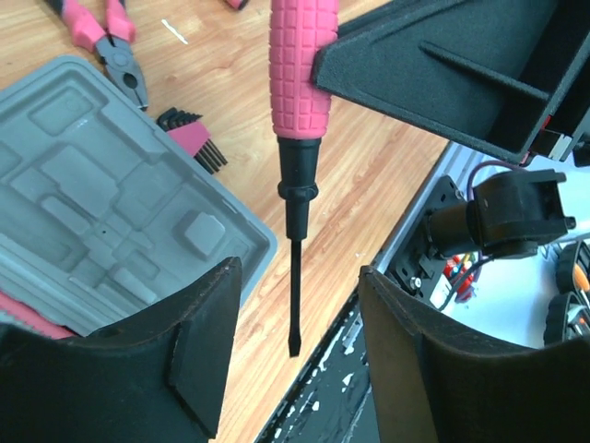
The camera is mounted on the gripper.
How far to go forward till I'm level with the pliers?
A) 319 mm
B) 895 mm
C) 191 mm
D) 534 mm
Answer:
C
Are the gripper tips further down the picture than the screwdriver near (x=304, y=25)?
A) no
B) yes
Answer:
B
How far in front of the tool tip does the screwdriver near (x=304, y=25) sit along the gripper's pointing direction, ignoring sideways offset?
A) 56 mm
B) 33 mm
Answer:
B
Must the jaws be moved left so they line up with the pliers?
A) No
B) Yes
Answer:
B
